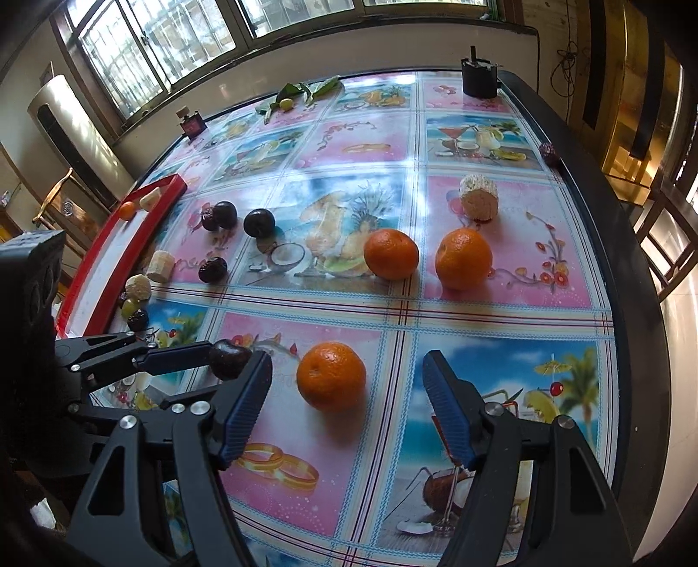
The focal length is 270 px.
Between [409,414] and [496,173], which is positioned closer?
[409,414]

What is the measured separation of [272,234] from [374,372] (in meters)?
0.149

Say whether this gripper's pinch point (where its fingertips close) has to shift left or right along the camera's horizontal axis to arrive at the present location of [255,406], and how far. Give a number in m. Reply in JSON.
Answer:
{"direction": "left", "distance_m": 0.035}

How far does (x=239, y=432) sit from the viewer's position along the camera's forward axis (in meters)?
0.072

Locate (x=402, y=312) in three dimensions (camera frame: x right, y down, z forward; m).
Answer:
(0.034, 0.015, 0.160)

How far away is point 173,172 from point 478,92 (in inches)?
22.15

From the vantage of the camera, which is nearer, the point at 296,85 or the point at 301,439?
the point at 301,439

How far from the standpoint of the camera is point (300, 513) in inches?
4.15

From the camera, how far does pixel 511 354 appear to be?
0.128 metres

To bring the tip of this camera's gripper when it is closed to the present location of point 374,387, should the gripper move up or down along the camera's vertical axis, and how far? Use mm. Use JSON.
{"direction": "down", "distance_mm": 19}

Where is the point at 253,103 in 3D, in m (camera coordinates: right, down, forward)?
(-0.221, -0.439, 0.504)

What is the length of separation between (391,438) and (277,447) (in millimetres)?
66

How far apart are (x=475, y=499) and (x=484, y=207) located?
0.180m

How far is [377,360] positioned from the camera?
149 millimetres

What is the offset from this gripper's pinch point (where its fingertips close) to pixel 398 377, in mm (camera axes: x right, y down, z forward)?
(28, 13, 11)

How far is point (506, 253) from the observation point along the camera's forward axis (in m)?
0.161

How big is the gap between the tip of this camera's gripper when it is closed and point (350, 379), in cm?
1.0

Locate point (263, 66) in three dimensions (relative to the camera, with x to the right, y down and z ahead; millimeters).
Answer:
(-392, -1053, 911)

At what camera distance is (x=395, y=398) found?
0.135 m

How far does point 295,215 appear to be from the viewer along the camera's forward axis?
232 millimetres

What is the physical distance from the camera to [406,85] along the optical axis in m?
0.359

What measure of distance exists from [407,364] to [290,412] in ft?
0.241

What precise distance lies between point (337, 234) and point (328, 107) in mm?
294

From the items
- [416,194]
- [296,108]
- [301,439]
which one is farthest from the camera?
[296,108]

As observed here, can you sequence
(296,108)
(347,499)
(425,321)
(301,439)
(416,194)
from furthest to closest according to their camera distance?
(296,108) → (416,194) → (425,321) → (301,439) → (347,499)

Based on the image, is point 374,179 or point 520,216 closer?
point 520,216

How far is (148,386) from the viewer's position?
175 millimetres
